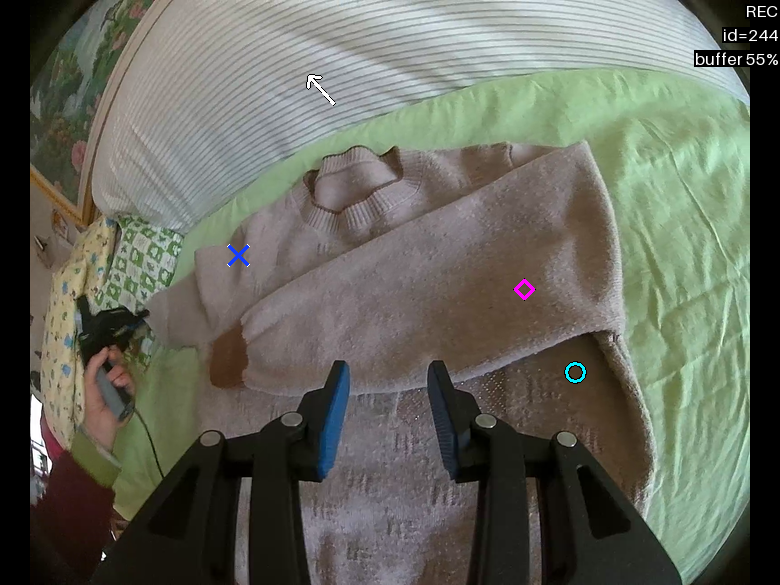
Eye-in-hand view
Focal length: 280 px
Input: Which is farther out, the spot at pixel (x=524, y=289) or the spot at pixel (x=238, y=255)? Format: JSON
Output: {"result": "spot at pixel (x=238, y=255)"}
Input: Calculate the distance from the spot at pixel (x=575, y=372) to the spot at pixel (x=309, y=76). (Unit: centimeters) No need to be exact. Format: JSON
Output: {"result_cm": 37}
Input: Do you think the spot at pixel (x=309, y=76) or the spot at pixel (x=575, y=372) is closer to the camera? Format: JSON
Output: {"result": "spot at pixel (x=575, y=372)"}
